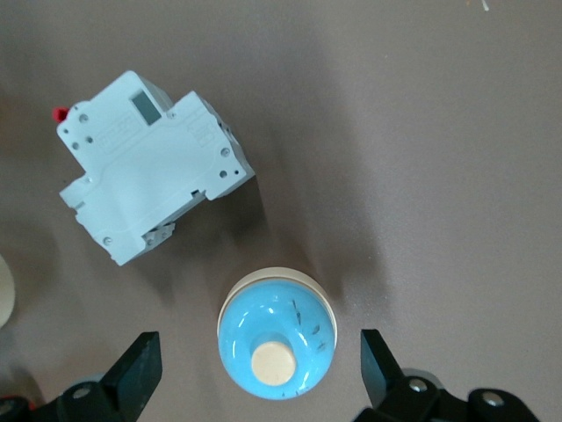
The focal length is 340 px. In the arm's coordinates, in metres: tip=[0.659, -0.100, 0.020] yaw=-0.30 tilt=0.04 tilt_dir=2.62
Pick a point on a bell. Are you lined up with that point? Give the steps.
Bell: pixel (277, 343)
Where the gripper would land: (260, 336)
Gap right in the picture ≈ 0.009 m
Gap up in the picture ≈ 0.003 m
Picture right, in the arm's axes = (cos(yaw), sin(yaw)) = (cos(-0.30), sin(-0.30)) = (0.955, -0.296)
Picture up, in the arm's axes = (-sin(yaw), cos(yaw)) = (0.296, 0.955)
Move = gap right × picture right + gap up × picture up = 0.009 × (0.955, -0.296) + 0.003 × (0.296, 0.955) = (0.009, 0.000) m
Goal = tip + move = (0.659, -0.100) + (0.009, 0.000) = (0.668, -0.100) m
Distance to move = √(0.009² + 0.000²) = 0.009 m
Lined up (within 0.02 m)? 0.009 < 0.02, so yes
